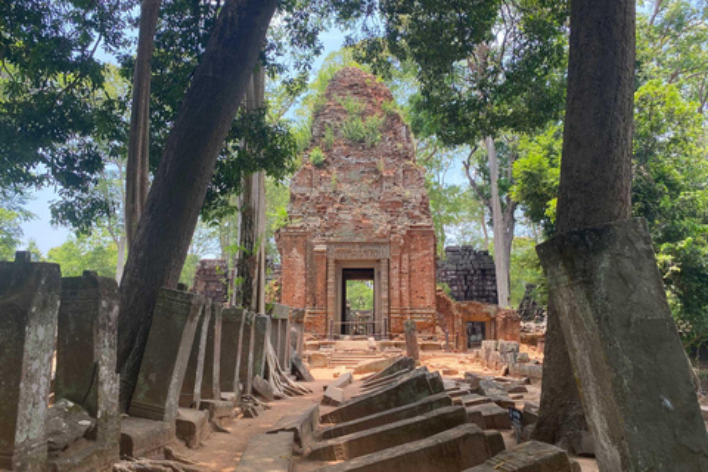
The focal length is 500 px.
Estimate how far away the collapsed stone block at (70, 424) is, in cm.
289.5
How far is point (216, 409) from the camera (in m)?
5.246
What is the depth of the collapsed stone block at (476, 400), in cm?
560.5
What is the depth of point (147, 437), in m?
3.660
